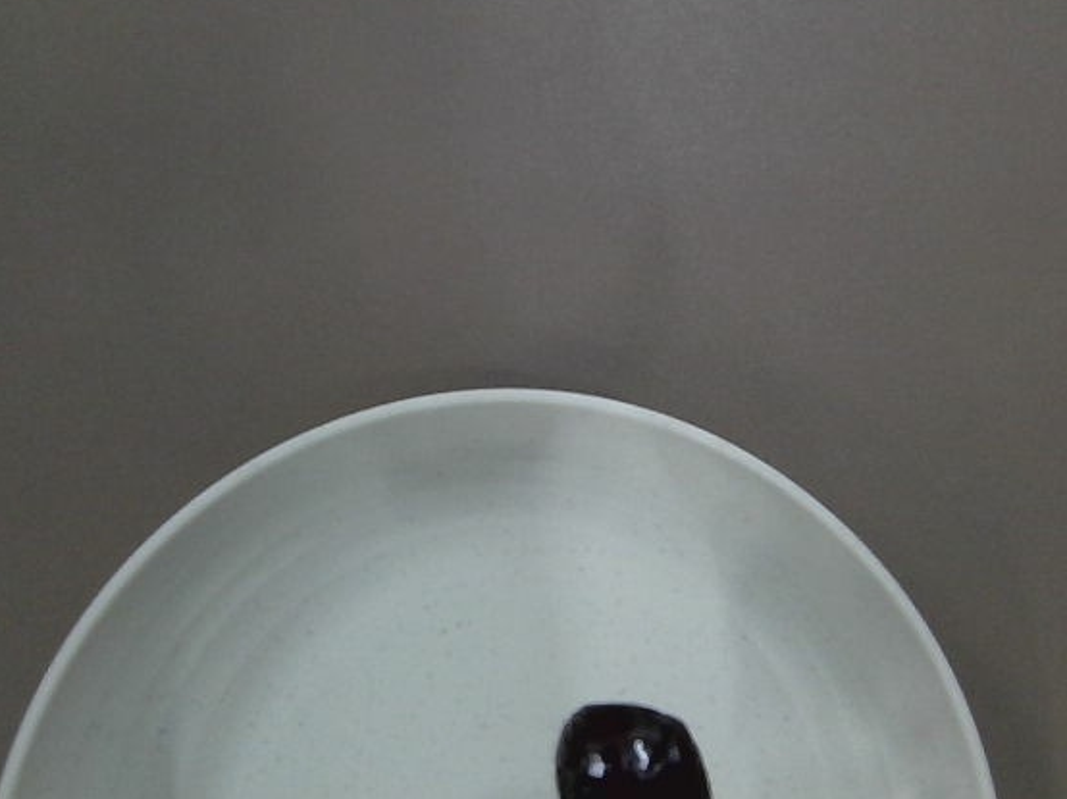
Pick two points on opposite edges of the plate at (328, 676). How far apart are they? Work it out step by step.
Real size ≈ 16.8 cm
Edges: (72, 634), (929, 634)
Apparent size = 929 - 72 = 857 px
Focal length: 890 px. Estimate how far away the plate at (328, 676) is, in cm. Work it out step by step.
Depth = focal length · real size / apparent size = 890 · 16.8 / 857 = 17.4 cm
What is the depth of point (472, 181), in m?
0.217
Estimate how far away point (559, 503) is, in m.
0.199
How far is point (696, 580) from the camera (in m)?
0.201
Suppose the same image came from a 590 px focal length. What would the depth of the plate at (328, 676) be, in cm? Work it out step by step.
Depth = focal length · real size / apparent size = 590 · 16.8 / 857 = 11.6 cm
